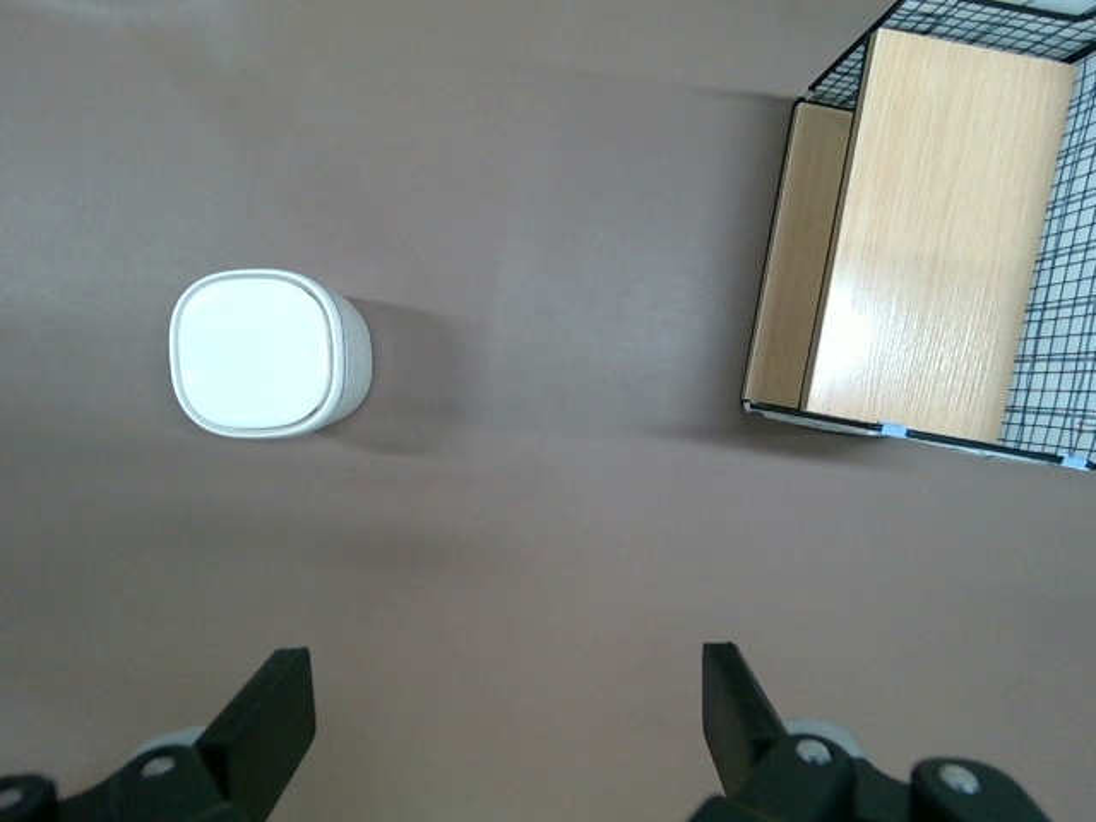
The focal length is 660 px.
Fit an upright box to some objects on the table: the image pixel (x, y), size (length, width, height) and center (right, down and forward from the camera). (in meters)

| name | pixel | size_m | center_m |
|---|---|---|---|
| white plastic container | [257, 353] | [0.130, 0.125, 0.137] | [-0.223, -0.048, 0.574] |

